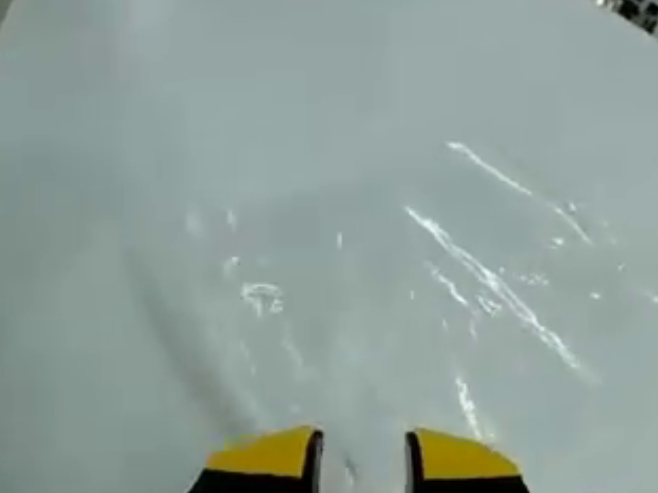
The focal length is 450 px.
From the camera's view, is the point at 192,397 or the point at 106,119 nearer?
the point at 192,397

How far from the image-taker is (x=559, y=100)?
380 mm

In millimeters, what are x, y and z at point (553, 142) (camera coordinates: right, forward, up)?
(181, 320, 83)

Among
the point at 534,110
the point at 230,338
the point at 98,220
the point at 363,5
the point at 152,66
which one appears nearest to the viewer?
the point at 230,338

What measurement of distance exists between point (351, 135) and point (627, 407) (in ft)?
0.756

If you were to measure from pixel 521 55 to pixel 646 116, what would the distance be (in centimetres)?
16.8

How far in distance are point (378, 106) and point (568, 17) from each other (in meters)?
0.590

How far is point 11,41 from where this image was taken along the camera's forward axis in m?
0.337

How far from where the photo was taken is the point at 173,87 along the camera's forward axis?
0.983ft

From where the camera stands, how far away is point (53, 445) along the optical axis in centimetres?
13.5

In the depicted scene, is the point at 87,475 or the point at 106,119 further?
the point at 106,119

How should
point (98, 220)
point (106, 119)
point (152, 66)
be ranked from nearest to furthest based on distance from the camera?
point (98, 220) → point (106, 119) → point (152, 66)

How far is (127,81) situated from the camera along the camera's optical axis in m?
0.300

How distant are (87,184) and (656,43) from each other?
1.097m

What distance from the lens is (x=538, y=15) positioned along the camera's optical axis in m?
0.594

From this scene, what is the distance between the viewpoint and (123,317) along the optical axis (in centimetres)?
17.8

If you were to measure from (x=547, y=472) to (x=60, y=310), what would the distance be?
0.723ft

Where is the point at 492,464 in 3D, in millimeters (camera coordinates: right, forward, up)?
(34, 84, -48)

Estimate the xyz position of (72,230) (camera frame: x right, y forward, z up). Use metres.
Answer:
(-0.133, 0.203, 0.006)

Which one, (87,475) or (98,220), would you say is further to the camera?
(98,220)

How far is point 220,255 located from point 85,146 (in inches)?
5.03

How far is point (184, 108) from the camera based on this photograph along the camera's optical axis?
0.925 feet

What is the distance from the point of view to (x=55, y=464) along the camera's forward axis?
131 millimetres
